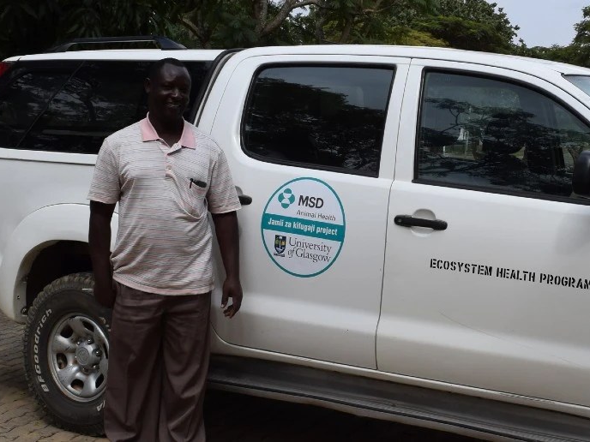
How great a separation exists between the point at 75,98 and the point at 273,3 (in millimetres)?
16960

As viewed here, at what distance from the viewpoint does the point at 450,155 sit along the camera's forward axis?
14.6 feet

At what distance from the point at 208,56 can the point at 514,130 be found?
62.9 inches

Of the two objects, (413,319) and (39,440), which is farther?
(39,440)

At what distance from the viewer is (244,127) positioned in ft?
16.4

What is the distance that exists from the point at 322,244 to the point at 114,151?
90cm

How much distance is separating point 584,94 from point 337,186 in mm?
1056

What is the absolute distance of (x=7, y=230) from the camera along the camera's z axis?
566cm

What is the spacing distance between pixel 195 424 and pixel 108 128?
1449 mm

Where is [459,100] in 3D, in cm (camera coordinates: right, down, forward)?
(65, -48, 449)

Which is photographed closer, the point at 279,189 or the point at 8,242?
the point at 279,189

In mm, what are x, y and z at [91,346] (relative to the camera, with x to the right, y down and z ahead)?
(-919, 572, 5337)

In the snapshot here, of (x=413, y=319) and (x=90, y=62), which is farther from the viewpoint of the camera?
(x=90, y=62)

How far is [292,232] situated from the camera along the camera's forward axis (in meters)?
4.69

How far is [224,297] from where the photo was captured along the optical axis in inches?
185

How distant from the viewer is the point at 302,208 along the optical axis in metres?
4.66

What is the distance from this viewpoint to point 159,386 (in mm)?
4883

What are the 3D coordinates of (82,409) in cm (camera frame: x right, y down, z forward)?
(-96, 87, 537)

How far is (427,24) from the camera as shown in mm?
36099

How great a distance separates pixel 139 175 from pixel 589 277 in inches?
70.6

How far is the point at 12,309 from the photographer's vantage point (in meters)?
5.69
